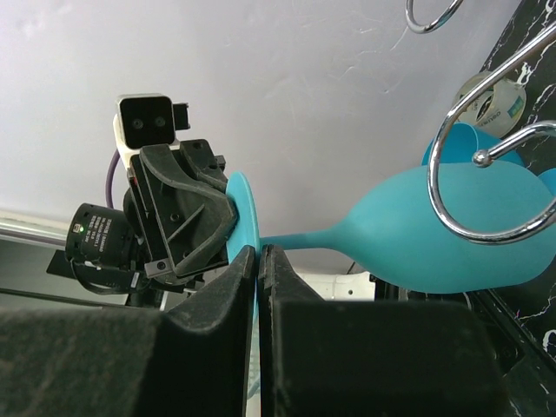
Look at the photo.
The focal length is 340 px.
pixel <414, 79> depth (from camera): 60.8 cm
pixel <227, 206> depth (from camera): 17.9 cm
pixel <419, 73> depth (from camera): 60.3 cm
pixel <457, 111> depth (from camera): 12.2 cm
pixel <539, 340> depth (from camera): 38.6 cm
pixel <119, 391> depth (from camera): 3.1 cm
